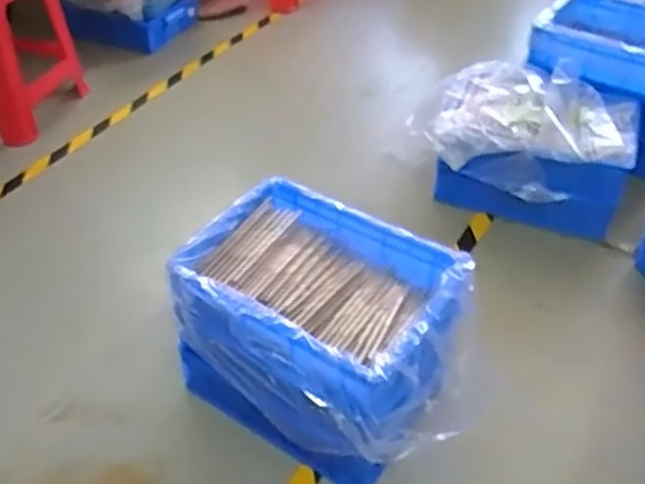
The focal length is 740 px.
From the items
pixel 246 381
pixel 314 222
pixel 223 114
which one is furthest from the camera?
pixel 223 114

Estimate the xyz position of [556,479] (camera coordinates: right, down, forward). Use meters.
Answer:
(0.355, 0.362, 1.181)

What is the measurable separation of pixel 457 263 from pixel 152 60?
139.5 cm

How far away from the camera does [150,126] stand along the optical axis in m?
1.933

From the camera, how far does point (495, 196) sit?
1.674m

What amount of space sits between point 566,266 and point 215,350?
831 millimetres

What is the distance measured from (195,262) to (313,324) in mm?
218

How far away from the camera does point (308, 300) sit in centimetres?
119.4

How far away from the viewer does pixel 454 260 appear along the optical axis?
3.895ft

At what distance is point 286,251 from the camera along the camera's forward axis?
4.097 feet

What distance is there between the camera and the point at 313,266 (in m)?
1.239

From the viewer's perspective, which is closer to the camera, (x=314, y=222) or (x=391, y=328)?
(x=391, y=328)

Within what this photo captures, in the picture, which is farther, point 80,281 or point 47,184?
point 47,184

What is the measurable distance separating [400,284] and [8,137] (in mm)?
1324

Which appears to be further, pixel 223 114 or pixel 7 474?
pixel 223 114

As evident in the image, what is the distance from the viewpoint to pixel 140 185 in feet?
5.797

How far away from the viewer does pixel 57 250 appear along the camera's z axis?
157.5cm

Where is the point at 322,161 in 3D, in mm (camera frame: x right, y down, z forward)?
(-1, -209, 1915)

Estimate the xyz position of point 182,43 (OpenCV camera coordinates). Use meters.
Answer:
(-0.448, -0.635, 2.301)

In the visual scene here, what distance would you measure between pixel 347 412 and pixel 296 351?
0.379 ft

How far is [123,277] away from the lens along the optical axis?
155.6 centimetres

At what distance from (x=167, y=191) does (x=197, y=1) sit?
0.865 meters

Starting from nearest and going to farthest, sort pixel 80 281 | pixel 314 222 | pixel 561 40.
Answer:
1. pixel 314 222
2. pixel 80 281
3. pixel 561 40
